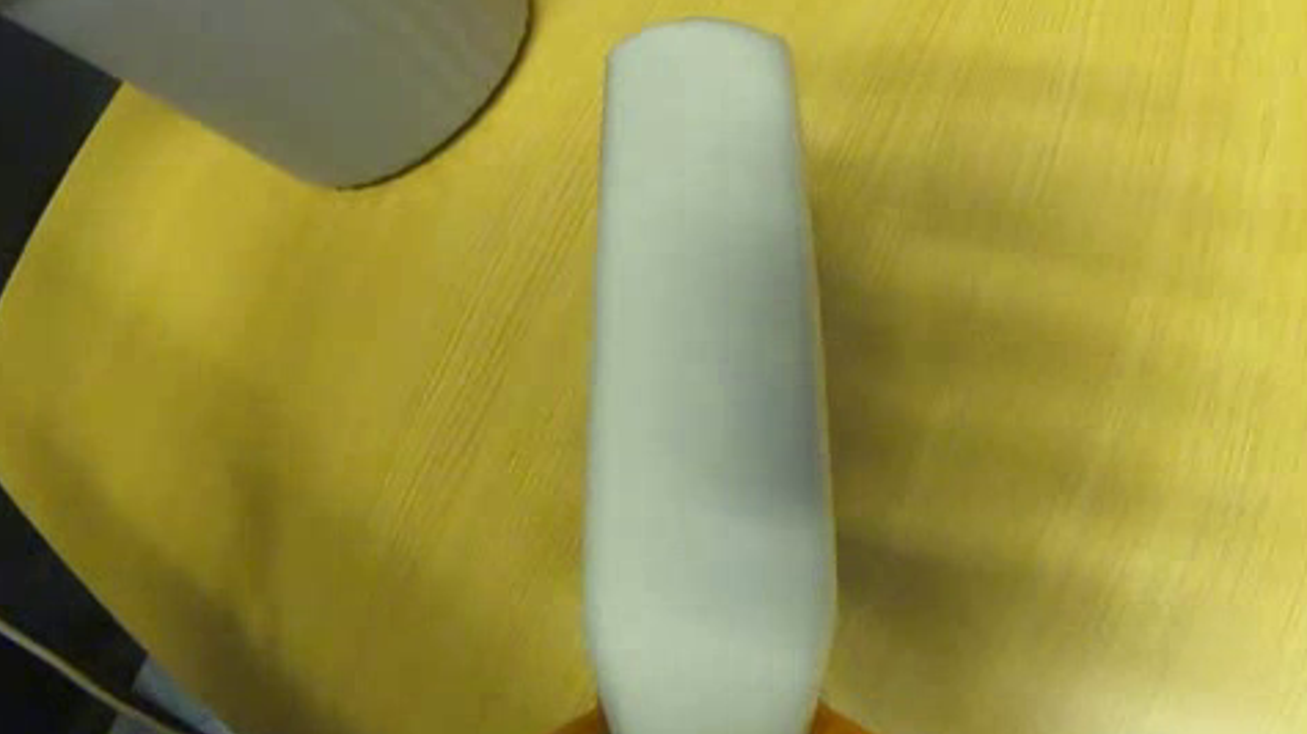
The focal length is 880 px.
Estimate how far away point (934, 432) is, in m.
0.254
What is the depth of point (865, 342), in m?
0.268
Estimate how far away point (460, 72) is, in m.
0.310
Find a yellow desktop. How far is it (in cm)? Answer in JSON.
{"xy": [1181, 281], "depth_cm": 23.9}
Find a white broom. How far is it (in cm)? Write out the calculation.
Location: (705, 446)
Endpoints: (595, 685), (821, 685)
Size in pixels = 821 - 595 = 226 px
True size: about 2.6 cm
Distance from the camera = focal length * true size / size in pixels = 880 * 2.6 / 226 = 10.1 cm
